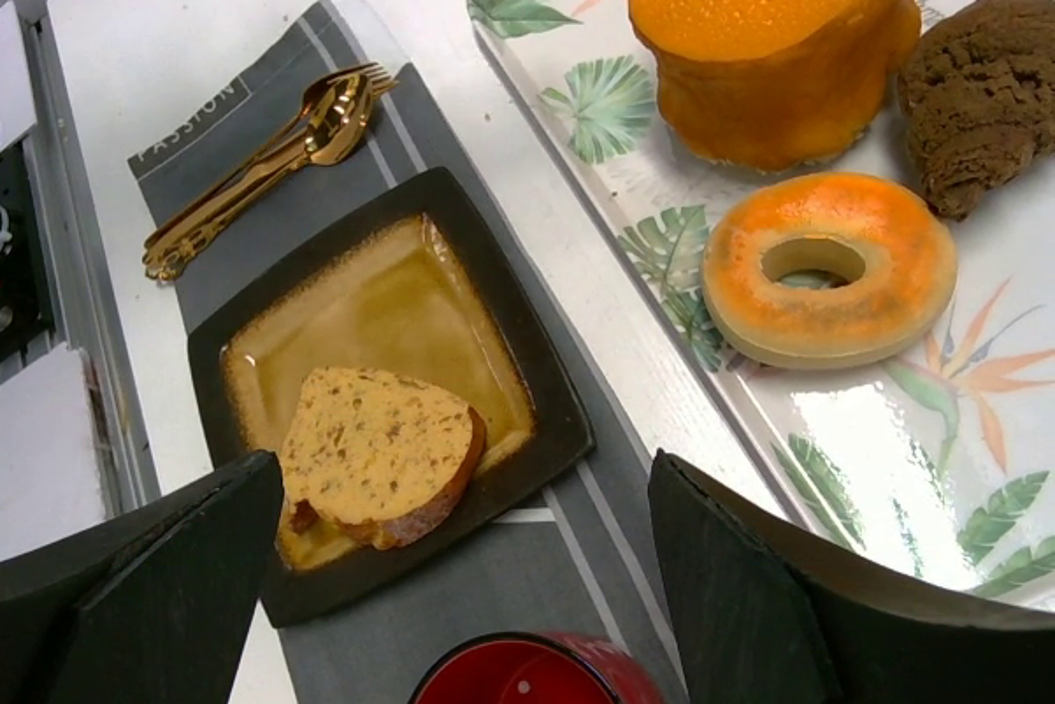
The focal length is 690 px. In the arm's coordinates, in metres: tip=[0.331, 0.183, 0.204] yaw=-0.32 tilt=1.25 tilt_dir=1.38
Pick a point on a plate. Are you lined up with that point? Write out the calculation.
Plate: at (406, 287)
Going straight down, the gripper lands at: (617, 556)
Offset right in the image ≈ -0.112 m
Offset up in the image ≈ 0.153 m
Image right, in the arm's axes = (cos(yaw), sin(yaw)) = (cos(-0.32), sin(-0.32)) = (0.949, -0.315)
Image up, in the arm's axes = (-sin(yaw), cos(yaw)) = (0.315, 0.949)
Move = offset right × image right + offset up × image up = -0.112 × (0.949, -0.315) + 0.153 × (0.315, 0.949) = (-0.058, 0.180) m
Target = tip + move = (0.331, 0.183) + (-0.058, 0.180) = (0.273, 0.363) m
Distance to move = √((-0.058)² + 0.180²) = 0.189 m
Lined up (within 0.02 m)? 0.189 ≥ 0.02, so no
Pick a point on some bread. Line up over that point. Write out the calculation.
Bread: at (381, 448)
Going straight down, the gripper lands at: (617, 556)
Offset right in the image ≈ -0.106 m
Offset up in the image ≈ 0.051 m
Image right, in the arm's axes = (cos(yaw), sin(yaw)) = (cos(-0.32), sin(-0.32)) = (0.949, -0.315)
Image up, in the arm's axes = (-sin(yaw), cos(yaw)) = (0.315, 0.949)
Move = offset right × image right + offset up × image up = -0.106 × (0.949, -0.315) + 0.051 × (0.315, 0.949) = (-0.085, 0.082) m
Target = tip + move = (0.331, 0.183) + (-0.085, 0.082) = (0.246, 0.265) m
Distance to move = √((-0.085)² + 0.082²) = 0.118 m
Lined up to begin with (within 0.02 m)? 0.118 ≥ 0.02, so no
